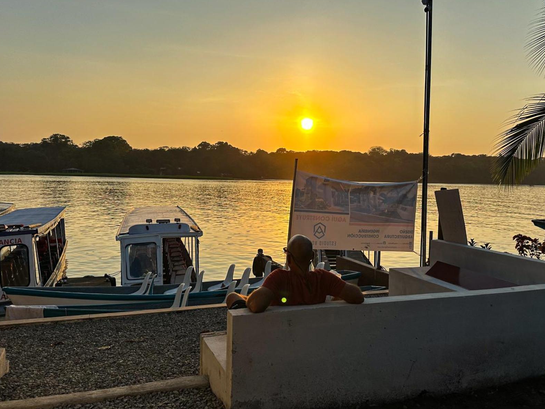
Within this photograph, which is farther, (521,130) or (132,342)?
(521,130)

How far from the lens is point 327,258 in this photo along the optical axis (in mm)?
20156

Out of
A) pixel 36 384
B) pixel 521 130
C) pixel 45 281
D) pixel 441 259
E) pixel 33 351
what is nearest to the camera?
pixel 36 384

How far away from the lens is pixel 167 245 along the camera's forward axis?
54.1ft

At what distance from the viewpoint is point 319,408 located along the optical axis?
413cm

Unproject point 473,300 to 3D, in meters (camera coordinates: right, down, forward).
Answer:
(1.80, 0.86, 4.41)

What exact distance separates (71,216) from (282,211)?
27.5 metres

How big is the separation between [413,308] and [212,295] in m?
7.24

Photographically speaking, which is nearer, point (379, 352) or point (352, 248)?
point (379, 352)

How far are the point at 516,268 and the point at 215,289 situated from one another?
24.6ft

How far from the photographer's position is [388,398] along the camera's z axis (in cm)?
428

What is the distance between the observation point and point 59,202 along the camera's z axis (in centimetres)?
6182

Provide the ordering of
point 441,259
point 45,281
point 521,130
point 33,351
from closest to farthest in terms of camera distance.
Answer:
point 33,351
point 441,259
point 521,130
point 45,281

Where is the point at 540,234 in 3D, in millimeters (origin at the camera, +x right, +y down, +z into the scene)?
(24219, 2703, 44296)

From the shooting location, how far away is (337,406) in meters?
4.17

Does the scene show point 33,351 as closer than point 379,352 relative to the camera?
No

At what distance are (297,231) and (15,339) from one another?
6.62 metres

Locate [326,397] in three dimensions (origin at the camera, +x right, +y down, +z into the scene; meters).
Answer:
(0.45, 1.60, 4.13)

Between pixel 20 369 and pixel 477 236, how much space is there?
41546 millimetres

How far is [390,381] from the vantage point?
425 cm

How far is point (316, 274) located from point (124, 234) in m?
9.32

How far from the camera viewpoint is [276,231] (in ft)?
151

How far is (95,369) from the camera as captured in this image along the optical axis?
5.66m
